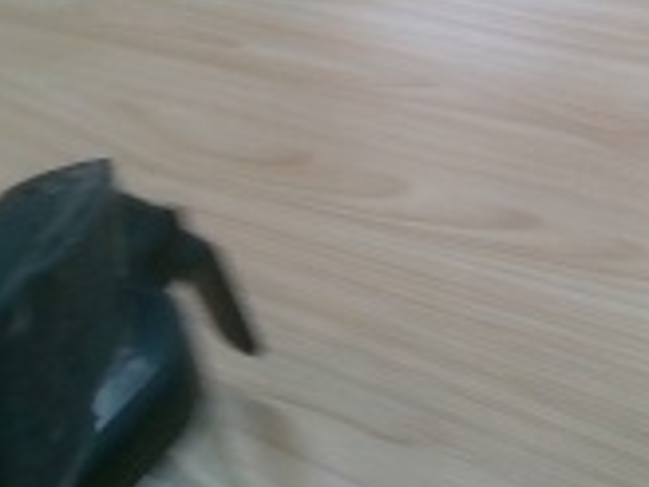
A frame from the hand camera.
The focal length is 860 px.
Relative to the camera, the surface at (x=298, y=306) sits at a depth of 27.7 centimeters.
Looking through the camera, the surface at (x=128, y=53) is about 40.3 centimeters away.
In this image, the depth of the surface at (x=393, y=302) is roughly 27.2 centimeters.
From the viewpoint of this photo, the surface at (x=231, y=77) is 37.7 centimeters away.
